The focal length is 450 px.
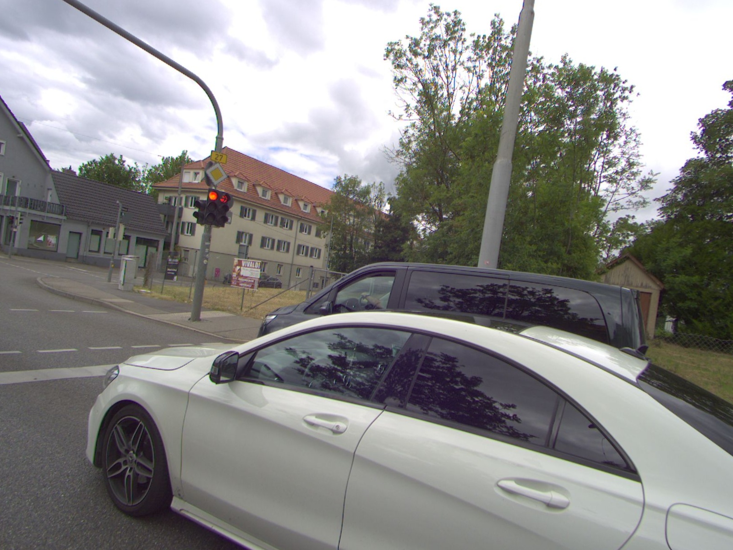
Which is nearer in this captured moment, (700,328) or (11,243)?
(700,328)

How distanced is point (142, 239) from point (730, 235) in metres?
46.8

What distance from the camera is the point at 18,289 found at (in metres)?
14.1

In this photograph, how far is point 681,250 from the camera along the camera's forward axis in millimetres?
19958

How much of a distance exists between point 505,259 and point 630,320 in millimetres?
6570

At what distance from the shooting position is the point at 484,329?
79.1 inches

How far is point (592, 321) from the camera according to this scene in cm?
401

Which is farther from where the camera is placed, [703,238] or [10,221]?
[10,221]

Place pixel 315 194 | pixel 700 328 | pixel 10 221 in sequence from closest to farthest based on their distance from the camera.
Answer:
pixel 700 328
pixel 10 221
pixel 315 194

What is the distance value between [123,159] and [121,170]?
1.21 metres

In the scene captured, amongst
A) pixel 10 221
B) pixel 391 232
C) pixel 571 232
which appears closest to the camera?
pixel 571 232

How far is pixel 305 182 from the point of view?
67775mm

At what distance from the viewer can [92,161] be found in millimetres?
51344

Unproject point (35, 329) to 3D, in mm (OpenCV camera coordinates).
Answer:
(-5818, 929, 8083)

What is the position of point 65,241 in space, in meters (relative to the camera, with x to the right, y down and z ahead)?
(-24.44, -2.60, 37.48)

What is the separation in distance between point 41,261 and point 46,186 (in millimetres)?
8141

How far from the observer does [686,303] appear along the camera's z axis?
19.6 m

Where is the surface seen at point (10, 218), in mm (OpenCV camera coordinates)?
(-24482, -3712, 31900)

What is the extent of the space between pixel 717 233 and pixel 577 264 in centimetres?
1348

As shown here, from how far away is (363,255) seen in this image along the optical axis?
146 ft

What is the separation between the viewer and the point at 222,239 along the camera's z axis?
5059 cm

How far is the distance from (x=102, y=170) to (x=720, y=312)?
54.7m
